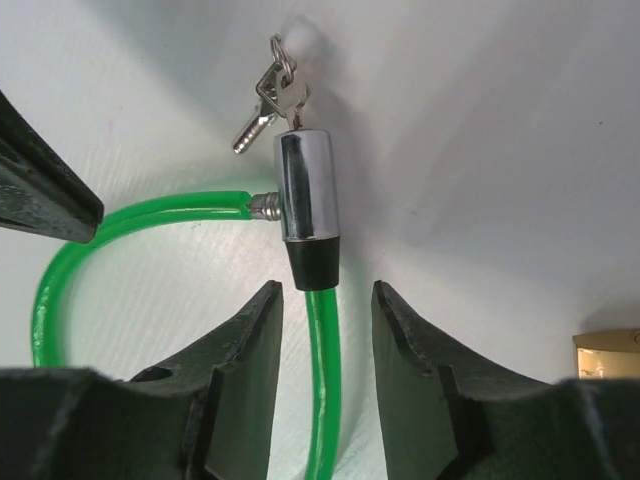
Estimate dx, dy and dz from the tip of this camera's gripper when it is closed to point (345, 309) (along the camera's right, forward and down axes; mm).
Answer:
(8, 36, 13)

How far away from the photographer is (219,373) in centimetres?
7.4

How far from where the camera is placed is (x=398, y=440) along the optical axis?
0.094m

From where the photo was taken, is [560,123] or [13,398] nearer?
[13,398]

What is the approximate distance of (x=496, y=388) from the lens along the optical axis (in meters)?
0.064

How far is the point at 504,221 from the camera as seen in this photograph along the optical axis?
153 millimetres

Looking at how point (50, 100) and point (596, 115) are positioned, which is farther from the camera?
point (50, 100)

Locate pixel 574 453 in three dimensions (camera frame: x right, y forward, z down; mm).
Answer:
(20, 34, 17)

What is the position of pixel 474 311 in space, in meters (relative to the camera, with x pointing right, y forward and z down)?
(0.060, 0.166, 0.028)

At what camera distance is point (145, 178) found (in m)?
0.205

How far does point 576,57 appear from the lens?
13.2 cm

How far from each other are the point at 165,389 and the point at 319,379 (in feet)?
0.421

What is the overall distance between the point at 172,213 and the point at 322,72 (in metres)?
0.090

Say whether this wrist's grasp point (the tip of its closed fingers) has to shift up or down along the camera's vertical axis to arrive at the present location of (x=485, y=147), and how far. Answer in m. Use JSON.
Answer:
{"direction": "up", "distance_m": 0.049}

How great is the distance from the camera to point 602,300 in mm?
148

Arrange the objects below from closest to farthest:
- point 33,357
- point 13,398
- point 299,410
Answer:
point 13,398 < point 299,410 < point 33,357

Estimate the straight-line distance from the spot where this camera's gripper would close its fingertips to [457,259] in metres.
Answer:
0.052

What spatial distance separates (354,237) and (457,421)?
0.126 metres

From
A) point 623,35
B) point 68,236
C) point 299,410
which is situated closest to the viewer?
point 623,35

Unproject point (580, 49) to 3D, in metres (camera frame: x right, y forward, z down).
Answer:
(0.082, 0.131, -0.060)

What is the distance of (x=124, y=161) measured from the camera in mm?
207

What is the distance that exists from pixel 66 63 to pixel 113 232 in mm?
82

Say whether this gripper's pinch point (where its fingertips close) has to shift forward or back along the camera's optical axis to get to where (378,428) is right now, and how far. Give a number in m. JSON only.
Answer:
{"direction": "forward", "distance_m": 0.047}

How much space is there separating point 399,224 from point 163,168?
0.111 metres

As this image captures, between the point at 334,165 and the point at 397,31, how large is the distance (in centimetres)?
5.3

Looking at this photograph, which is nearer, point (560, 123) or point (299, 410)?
point (560, 123)

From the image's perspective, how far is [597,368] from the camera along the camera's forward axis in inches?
5.56
